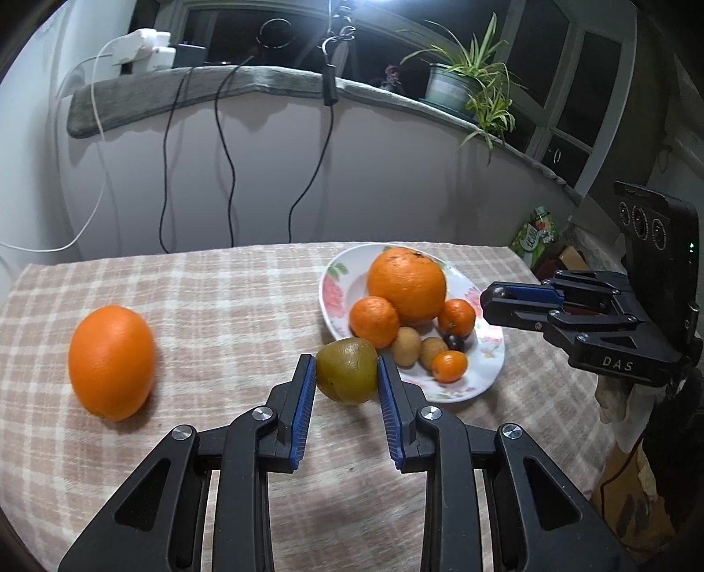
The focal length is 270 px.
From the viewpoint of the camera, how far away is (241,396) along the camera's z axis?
16.8cm

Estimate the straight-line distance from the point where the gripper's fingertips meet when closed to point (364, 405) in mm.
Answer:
77

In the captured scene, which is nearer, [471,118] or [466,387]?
[466,387]

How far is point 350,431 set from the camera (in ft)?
0.56

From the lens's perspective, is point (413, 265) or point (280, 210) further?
point (280, 210)

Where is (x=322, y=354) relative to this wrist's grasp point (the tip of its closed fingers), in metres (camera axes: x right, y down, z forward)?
(-0.011, -0.006, -0.008)

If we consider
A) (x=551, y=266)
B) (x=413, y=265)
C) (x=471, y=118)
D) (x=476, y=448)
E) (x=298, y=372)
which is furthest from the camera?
(x=551, y=266)

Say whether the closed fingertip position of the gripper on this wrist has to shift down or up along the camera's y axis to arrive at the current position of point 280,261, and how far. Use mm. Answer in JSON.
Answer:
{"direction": "up", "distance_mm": 68}

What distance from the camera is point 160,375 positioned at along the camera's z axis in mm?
156

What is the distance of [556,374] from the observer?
24.9 centimetres

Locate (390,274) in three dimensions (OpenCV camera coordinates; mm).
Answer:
(35, -15, 216)

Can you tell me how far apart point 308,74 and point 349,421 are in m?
0.44

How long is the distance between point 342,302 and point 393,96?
376 millimetres

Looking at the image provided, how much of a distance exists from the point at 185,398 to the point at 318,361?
11.1 centimetres

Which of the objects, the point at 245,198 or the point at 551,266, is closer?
the point at 245,198

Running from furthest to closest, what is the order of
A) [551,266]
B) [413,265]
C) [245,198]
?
[551,266]
[245,198]
[413,265]

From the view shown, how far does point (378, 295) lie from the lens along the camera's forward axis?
0.22m

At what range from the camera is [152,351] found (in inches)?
5.65

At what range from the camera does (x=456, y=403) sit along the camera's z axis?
0.20 metres

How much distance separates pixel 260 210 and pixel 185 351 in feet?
1.09

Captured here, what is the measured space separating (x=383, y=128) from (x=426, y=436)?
1.558ft

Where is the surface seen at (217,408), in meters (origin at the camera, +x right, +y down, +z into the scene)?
(-0.087, 0.078, 0.156)

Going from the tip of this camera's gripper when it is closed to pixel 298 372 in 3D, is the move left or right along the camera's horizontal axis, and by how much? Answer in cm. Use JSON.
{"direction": "left", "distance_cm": 1.9}

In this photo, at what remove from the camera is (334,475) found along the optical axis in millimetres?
144

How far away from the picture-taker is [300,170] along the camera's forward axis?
0.42 meters

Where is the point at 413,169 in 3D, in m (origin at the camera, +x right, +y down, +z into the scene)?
(0.134, -0.247, 0.493)

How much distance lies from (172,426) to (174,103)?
39.2cm
